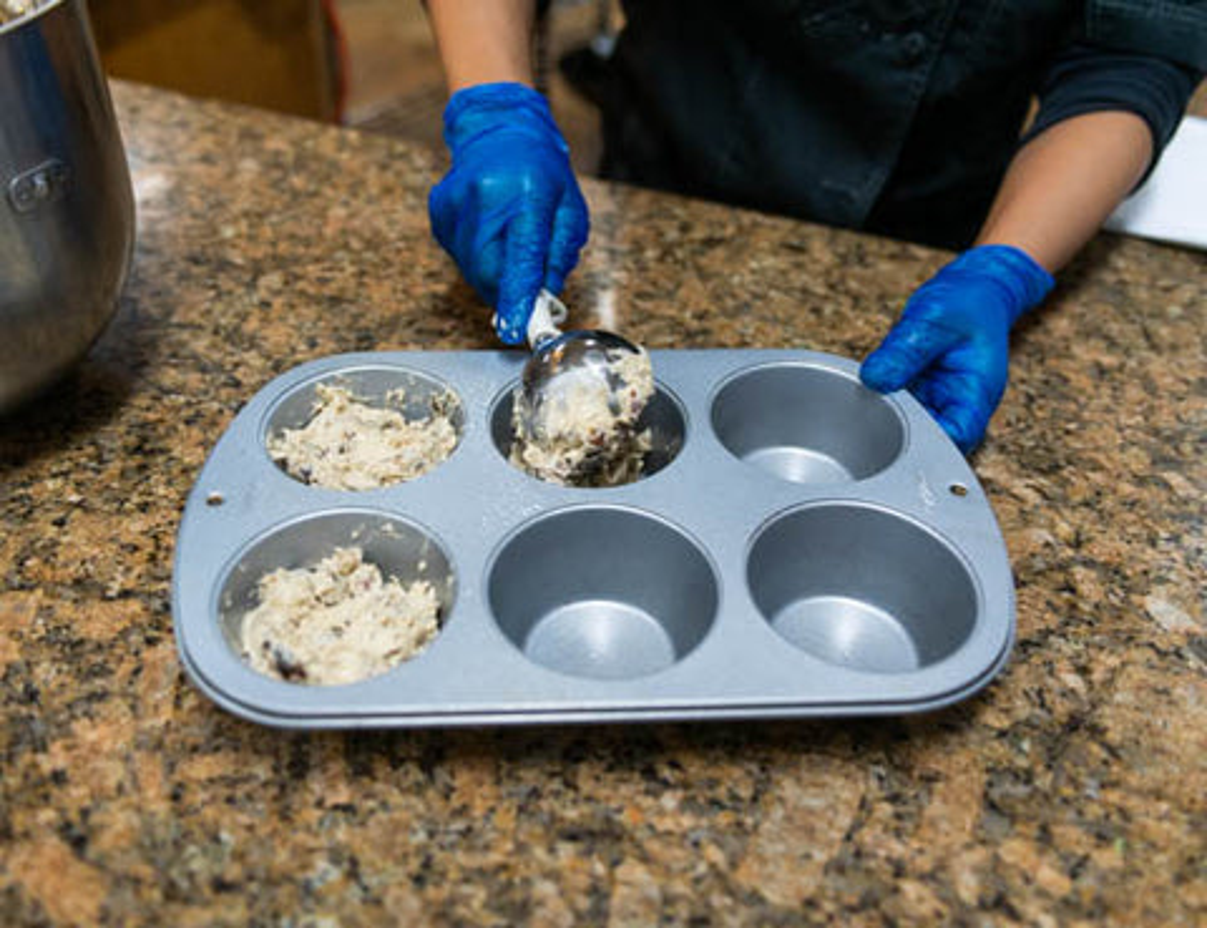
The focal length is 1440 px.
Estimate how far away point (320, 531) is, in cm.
58.2
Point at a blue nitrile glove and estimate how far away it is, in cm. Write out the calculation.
Location: (509, 199)
Endpoints: (494, 84), (521, 340)
Size in the image = sqrt((521 - 494)^2 + (340 - 84)^2) = 257 px
True size ≈ 12.4 cm
Depth = focal length * true size / size in the image = 1440 * 12.4 / 257 = 69.5 cm
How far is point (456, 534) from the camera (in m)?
0.569
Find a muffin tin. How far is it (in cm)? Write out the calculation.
Location: (627, 577)
Endpoints: (182, 554), (1004, 554)
Size in the image = 1004 - 182 = 822 px
True size ≈ 33.8 cm
Depth = focal length * true size / size in the image = 1440 * 33.8 / 822 = 59.2 cm
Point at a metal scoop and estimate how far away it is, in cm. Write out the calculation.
Location: (564, 365)
Endpoints: (521, 438), (587, 330)
Size in the image = sqrt((587 - 521)^2 + (438 - 330)^2) = 127 px
True size ≈ 5.5 cm
Depth = focal length * true size / size in the image = 1440 * 5.5 / 127 = 62.4 cm
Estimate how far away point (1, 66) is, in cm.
52.3
